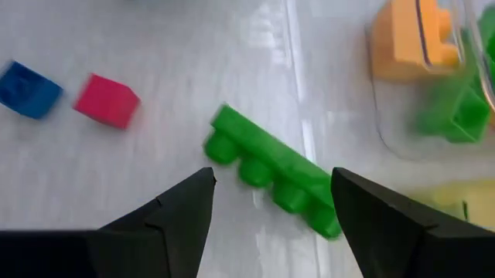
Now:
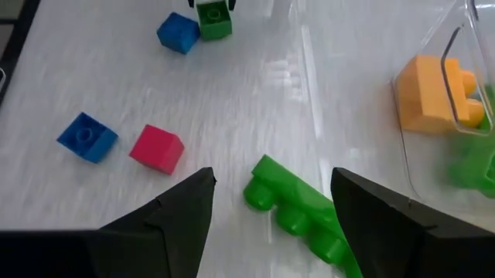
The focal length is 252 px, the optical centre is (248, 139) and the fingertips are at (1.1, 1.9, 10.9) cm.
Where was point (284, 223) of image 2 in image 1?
[247, 177]
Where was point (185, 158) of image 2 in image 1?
[140, 112]
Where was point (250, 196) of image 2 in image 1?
[211, 150]
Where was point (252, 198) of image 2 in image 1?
[213, 151]
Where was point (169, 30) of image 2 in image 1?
out of view
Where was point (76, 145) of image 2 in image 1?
[10, 99]
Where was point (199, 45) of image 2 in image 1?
out of view
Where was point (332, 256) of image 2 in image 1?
[295, 207]
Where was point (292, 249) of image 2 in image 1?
[257, 203]
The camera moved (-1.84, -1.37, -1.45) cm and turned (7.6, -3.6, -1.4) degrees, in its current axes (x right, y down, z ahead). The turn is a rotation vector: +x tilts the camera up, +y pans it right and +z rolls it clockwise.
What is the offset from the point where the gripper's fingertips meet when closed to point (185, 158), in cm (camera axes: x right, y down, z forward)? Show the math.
In image 1: (140, 112)
Lens distortion: small
Without the rotation = (140, 112) rotated by (-7.6, 3.6, 1.4) degrees = (159, 143)
Disparity in x = 159 - 185 = -26 px
Pixels from centre = 159 - 248 = -89 px
Depth = (focal length · move right - pixels from centre · move ahead) / disparity = (252 · (-1.84) - (-89) · (-1.45)) / (-26) = (-463.68 - 129.05) / (-26) = -592.73 / (-26) = 22.8 cm
Right of the camera = (x - centre x) · depth / focal length = (185 - 248) · 22.8 / 252 = -5.7 cm
Down from the camera = (y - centre y) · depth / focal length = (158 - 139) · 22.8 / 252 = 1.7 cm
From the fingertips = (right, down, depth) - fingertips = (-5.7, 1.7, 22.8) - (1.1, 1.9, 10.9) = (-6.8, -0.2, 11.9) cm
Between the fingers? no
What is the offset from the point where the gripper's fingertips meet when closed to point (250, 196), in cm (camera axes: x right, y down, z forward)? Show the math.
In image 1: (211, 150)
Lens distortion: small
Without the rotation = (211, 150) rotated by (-7.6, 3.6, 1.4) degrees = (226, 183)
Disparity in x = 226 - 250 = -24 px
Pixels from centre = 226 - 248 = -22 px
Depth = (focal length · move right - pixels from centre · move ahead) / disparity = (252 · (-1.84) - (-22) · (-1.45)) / (-24) = (-463.68 - 31.9) / (-24) = -495.58 / (-24) = 20.6 cm
Right of the camera = (x - centre x) · depth / focal length = (250 - 248) · 20.6 / 252 = 0.2 cm
Down from the camera = (y - centre y) · depth / focal length = (196 - 139) · 20.6 / 252 = 4.7 cm
From the fingertips = (right, down, depth) - fingertips = (0.2, 4.7, 20.6) - (1.1, 1.9, 10.9) = (-0.9, 2.8, 9.7) cm
Between the fingers? no
